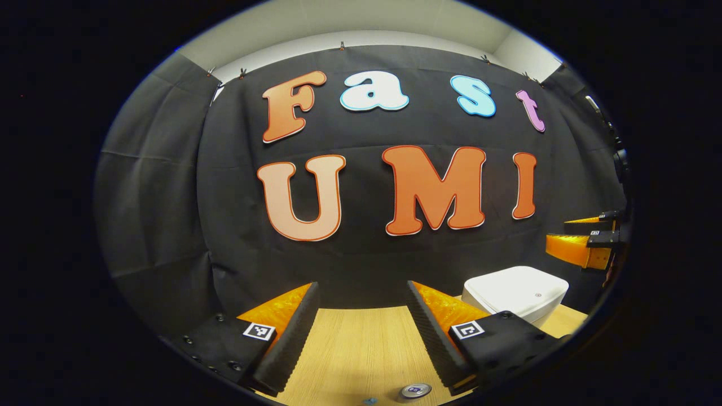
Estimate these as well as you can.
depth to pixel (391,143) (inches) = 17.3
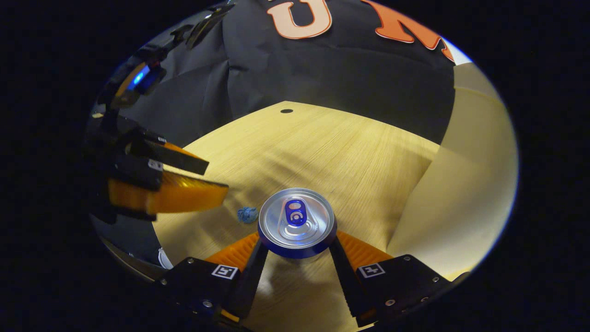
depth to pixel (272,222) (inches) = 4.2
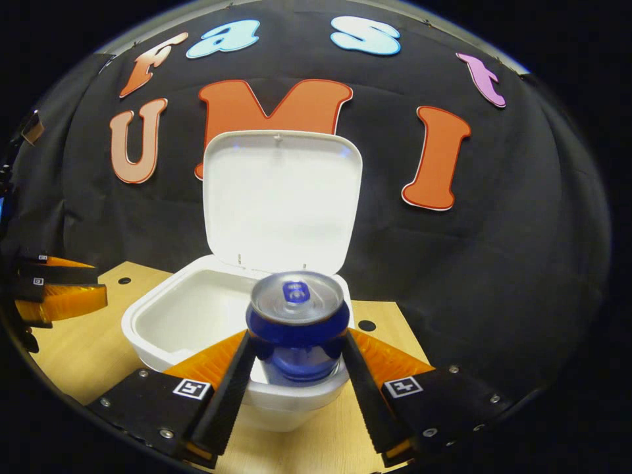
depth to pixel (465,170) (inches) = 15.8
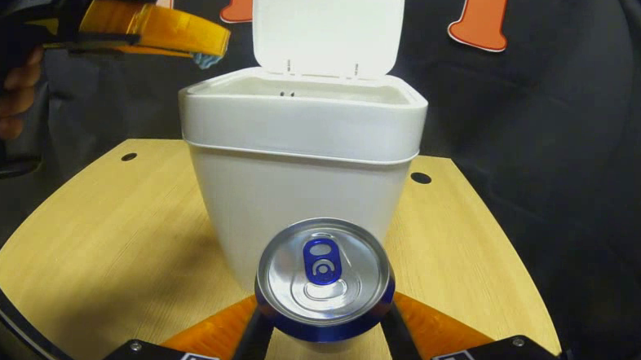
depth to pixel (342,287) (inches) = 4.0
